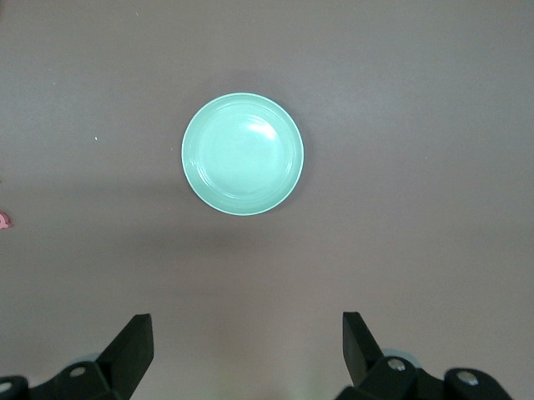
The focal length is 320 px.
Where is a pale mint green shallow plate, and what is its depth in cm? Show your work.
Location: (242, 146)
Edge pixels: (242, 93), (242, 215)
Size in the image = 215 − 93 = 122 px
Actual size ≈ 19.8 cm
Distance = focal length × actual size / size in the image = 320 × 19.8 / 122 = 51.9 cm
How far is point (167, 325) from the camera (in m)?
0.61
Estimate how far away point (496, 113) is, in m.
0.53
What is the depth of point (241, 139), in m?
0.54
